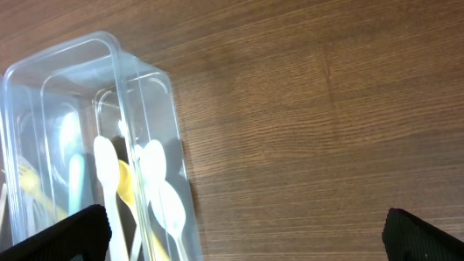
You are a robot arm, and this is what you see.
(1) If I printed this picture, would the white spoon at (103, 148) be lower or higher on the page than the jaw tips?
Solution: higher
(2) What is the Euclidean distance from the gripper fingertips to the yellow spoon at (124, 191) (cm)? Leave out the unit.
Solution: 26.9
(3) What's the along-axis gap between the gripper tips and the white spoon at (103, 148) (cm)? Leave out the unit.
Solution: 20.7
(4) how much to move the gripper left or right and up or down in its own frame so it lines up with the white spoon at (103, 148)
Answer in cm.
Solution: 16.5 to the left, 9.7 down
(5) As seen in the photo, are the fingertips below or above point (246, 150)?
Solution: below
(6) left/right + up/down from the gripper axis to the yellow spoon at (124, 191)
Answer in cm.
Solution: 13.9 to the left, 13.9 down
